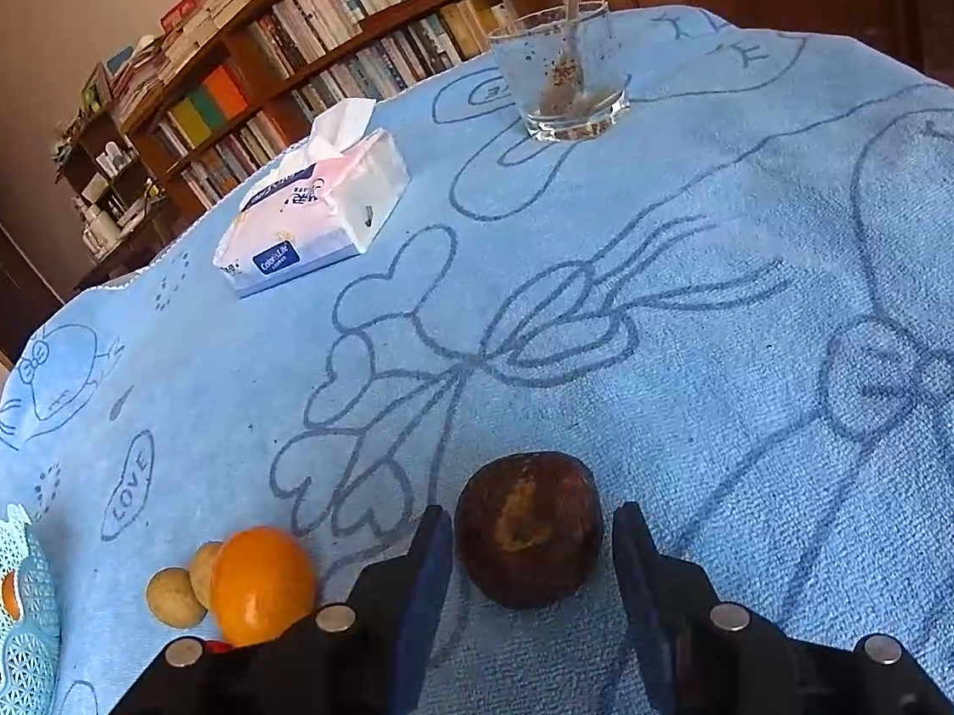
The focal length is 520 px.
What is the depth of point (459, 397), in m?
0.19
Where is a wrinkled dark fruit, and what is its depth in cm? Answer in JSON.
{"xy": [528, 516], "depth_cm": 11.3}
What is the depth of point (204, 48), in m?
1.07
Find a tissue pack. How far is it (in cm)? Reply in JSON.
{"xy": [306, 213], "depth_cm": 27.4}
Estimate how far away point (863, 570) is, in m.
0.10
